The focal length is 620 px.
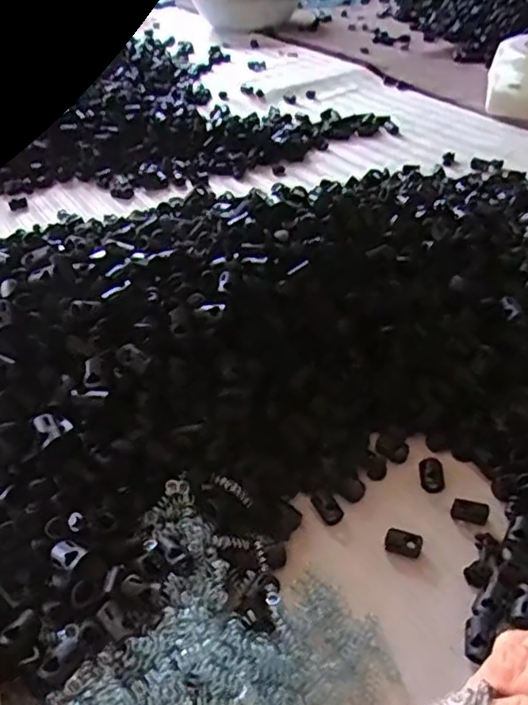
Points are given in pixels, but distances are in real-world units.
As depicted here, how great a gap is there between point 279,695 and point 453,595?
0.11 meters

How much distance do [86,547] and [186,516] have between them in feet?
0.19

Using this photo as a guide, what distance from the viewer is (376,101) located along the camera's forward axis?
34.66 inches

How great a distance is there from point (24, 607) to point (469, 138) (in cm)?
70.3

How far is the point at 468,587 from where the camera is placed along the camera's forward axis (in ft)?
1.06

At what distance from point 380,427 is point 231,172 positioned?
417 mm

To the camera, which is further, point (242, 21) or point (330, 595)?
point (242, 21)

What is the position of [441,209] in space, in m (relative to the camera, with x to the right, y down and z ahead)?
(0.129, -0.104, 0.465)

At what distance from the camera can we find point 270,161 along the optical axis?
72.7 cm

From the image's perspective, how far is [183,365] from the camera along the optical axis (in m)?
0.36

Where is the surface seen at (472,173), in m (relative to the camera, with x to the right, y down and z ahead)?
(0.224, -0.192, 0.688)

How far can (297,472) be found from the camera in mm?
375

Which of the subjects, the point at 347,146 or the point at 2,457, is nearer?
the point at 2,457

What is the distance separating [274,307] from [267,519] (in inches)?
5.34

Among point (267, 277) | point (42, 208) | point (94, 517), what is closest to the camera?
point (94, 517)

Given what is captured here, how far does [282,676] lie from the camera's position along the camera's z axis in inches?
10.78

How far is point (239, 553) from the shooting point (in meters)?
0.33

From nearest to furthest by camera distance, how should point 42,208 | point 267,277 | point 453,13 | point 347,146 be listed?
point 267,277 < point 42,208 < point 347,146 < point 453,13

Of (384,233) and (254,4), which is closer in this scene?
(384,233)

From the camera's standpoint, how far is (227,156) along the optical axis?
2.394 ft

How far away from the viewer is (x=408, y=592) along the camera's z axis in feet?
1.05

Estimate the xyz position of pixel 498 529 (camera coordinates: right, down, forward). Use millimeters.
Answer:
(134, 102, 354)

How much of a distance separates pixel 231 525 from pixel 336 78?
0.81 metres
